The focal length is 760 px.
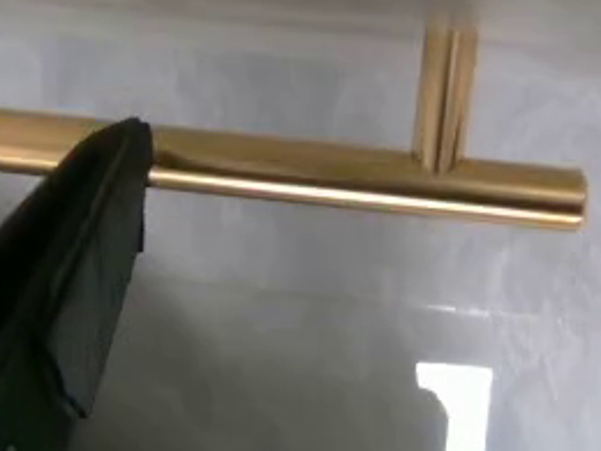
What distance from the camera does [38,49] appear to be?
0.58 meters

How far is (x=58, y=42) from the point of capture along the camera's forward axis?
574mm

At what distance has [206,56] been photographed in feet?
1.86

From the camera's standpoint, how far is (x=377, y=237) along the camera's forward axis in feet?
1.88

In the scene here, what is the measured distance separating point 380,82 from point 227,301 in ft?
0.67

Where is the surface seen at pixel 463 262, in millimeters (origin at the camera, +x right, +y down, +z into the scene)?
(125, 28, 571)

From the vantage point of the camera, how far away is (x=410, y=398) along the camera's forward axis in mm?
593

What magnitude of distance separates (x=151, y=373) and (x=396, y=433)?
0.20 meters

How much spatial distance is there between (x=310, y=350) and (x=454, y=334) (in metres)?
0.11

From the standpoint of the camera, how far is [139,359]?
2.030 feet

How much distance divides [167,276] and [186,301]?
0.96 inches

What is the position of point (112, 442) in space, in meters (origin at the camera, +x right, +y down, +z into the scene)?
(-0.148, 0.173, 0.641)

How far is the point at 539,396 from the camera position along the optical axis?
22.71 inches

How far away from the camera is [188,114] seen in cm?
57.5

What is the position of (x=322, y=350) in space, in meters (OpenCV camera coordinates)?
(0.019, 0.096, 0.598)

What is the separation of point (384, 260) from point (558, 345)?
5.89 inches

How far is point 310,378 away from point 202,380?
0.09 meters

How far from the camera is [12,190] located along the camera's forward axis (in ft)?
1.94
